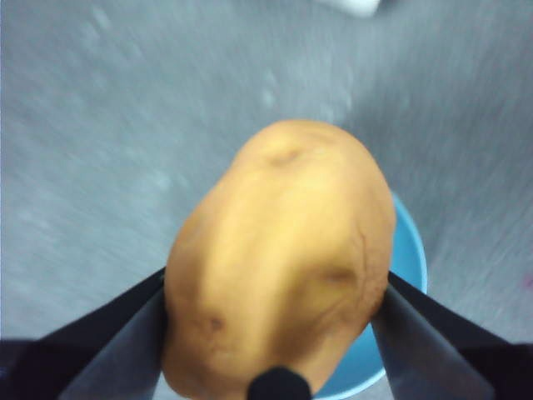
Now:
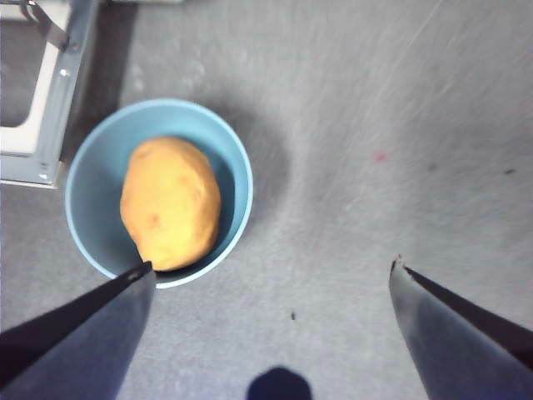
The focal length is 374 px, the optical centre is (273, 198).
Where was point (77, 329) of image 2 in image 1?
on the gripper
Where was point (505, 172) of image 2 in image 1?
out of view
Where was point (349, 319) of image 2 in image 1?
out of view
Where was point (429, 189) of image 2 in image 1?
out of view
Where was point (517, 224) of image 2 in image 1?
out of view
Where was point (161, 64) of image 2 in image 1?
[302, 78]
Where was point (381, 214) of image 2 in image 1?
hidden
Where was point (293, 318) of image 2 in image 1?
out of view
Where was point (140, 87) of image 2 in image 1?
[268, 100]
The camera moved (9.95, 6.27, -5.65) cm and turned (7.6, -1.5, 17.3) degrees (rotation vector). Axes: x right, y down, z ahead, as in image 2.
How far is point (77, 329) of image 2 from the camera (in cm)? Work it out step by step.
Same point in image 1: it moves with the camera, so can't triangulate
Depth ≈ 8.6 cm
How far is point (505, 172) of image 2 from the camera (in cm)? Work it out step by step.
Same point in image 1: out of view, so can't triangulate
Depth ≈ 27.2 cm
